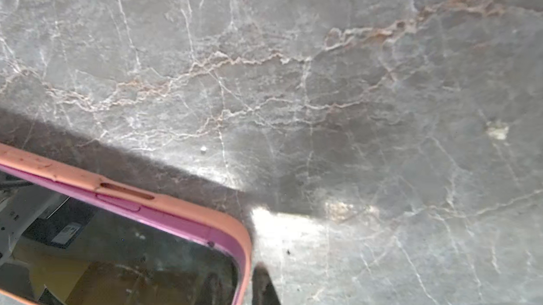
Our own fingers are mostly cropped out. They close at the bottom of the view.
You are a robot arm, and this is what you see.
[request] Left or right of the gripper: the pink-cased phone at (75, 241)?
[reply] left
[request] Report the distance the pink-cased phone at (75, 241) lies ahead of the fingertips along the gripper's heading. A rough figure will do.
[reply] roughly 29 mm
